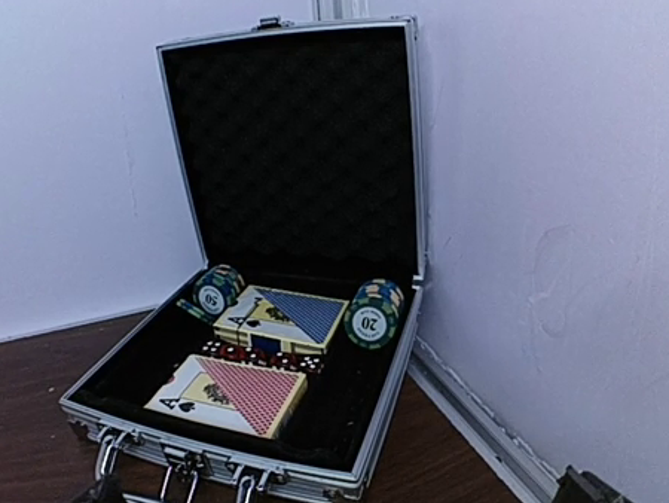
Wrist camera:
Does pixel (564,274) appear closer to the camera than pixel (247,247) in this picture?
(1) No
(2) Yes
-> (2) Yes
What depth would a depth sensor at the camera report for pixel (100,393)?
(1) 17.8 centimetres
(2) 30.4 centimetres
-> (2) 30.4 centimetres
Am I right that pixel (124,378) is closer to the camera than pixel (356,453), or not?
(1) No
(2) Yes
-> (1) No
What's the camera depth reading for pixel (663,417)?
(1) 31.4 centimetres
(2) 14.2 centimetres
(3) 9.6 centimetres
(4) 21.1 centimetres
-> (4) 21.1 centimetres
I need the actual distance from pixel (564,274) to pixel (247,247), not the on-screen one.
(1) 5.9 centimetres
(2) 12.8 centimetres
(3) 27.8 centimetres
-> (3) 27.8 centimetres
What's the distance to pixel (469,203) from the camera position?
(1) 35.4 centimetres
(2) 17.1 centimetres
-> (1) 35.4 centimetres
